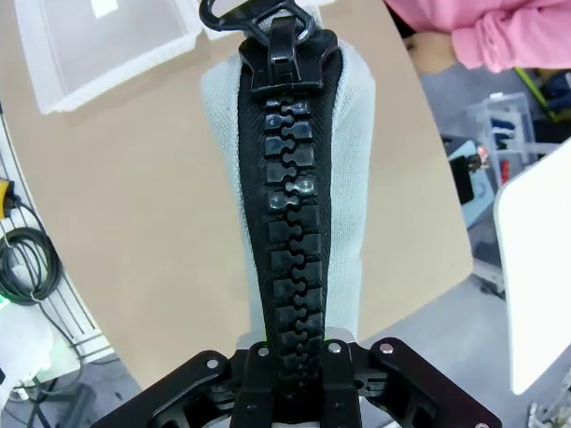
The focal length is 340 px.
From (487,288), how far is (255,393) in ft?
6.38

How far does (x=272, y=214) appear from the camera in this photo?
9.1cm

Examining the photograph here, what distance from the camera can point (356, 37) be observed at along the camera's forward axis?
0.44 meters

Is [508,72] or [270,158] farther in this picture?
[508,72]

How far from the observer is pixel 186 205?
0.43m

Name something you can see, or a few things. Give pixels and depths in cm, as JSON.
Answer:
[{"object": "pouch", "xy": [350, 156], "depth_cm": 11.3}]

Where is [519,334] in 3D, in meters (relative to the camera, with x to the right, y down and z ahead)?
(0.538, 0.276, 0.615)

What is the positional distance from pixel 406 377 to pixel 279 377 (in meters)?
0.04

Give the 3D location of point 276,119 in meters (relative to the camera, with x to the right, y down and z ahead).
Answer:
(-0.002, -0.026, 0.091)

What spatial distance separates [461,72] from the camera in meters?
1.46

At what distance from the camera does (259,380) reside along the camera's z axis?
8.9 cm

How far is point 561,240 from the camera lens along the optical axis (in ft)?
2.00

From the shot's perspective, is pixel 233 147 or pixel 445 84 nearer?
pixel 233 147

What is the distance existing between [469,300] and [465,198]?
900 mm

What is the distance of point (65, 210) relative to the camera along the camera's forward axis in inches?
15.76

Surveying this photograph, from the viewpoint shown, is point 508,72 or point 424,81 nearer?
point 424,81

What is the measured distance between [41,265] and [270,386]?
614mm

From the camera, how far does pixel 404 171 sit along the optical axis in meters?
0.49
